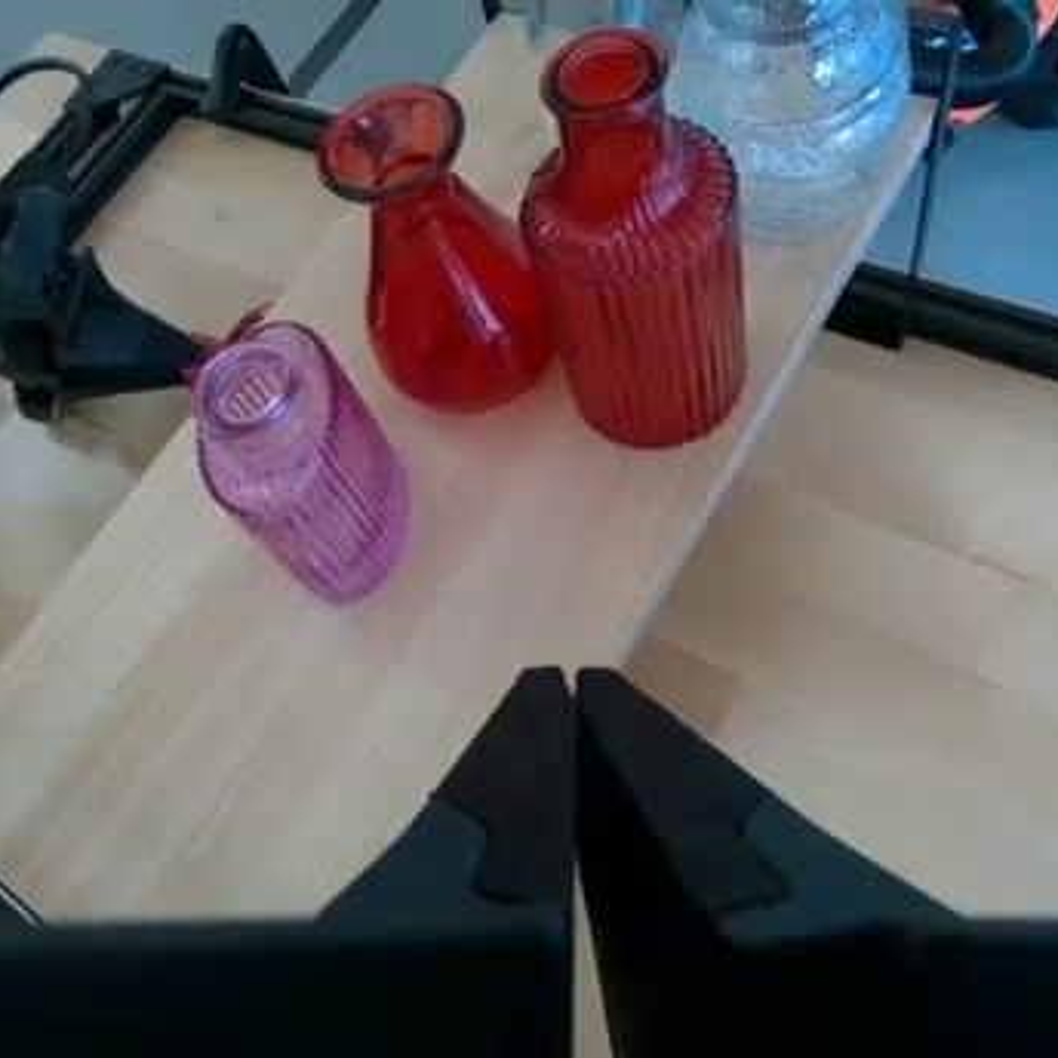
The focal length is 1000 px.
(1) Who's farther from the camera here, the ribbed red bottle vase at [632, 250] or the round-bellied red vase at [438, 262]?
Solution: the round-bellied red vase
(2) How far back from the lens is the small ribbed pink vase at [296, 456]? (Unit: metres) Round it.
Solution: around 0.28 metres
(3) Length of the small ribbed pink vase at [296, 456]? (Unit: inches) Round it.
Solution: around 4 inches
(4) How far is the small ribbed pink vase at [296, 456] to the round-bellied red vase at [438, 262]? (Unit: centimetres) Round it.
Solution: around 7 centimetres
